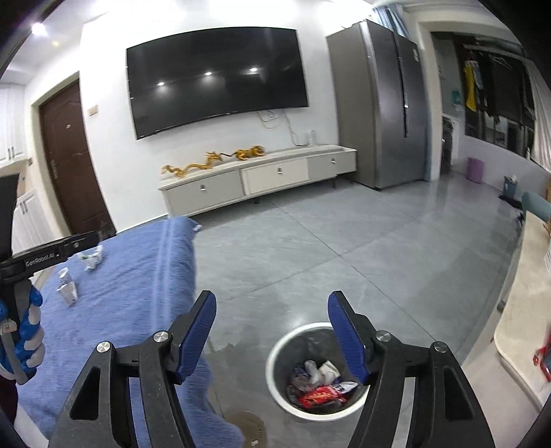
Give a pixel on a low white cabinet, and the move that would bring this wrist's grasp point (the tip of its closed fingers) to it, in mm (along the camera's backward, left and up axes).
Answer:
(258, 181), offset (-1531, 112, 503)

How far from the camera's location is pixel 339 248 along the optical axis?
1.182 m

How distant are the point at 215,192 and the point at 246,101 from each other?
0.832 m

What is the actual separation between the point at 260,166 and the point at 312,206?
526mm

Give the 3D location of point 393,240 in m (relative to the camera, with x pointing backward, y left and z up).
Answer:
(-1.169, -0.756, -0.005)

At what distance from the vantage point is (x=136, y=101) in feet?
3.690

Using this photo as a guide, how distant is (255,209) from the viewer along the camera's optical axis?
1787 mm

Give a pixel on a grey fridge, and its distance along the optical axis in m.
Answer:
(382, 103), 1.381 m

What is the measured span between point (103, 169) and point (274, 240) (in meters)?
1.585

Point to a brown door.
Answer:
(72, 162)

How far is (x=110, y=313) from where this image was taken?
0.309 m

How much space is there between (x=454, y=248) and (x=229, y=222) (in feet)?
5.413

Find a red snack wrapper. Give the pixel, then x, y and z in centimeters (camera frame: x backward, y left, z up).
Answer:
[319, 396], at (-41.2, -11.6, -39.2)

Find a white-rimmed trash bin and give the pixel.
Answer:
(286,348)

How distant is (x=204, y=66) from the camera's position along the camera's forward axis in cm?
120.4

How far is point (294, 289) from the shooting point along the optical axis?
3.155ft

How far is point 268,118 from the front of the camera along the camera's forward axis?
1.704m

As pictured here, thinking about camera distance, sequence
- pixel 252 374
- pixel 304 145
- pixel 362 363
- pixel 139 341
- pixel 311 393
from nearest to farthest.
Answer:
pixel 362 363 < pixel 139 341 < pixel 311 393 < pixel 252 374 < pixel 304 145

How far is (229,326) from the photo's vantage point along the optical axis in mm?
816

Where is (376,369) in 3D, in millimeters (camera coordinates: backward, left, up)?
(-63, -40, -49)

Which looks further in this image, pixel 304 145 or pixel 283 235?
pixel 304 145

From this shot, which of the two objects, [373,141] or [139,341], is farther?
[373,141]
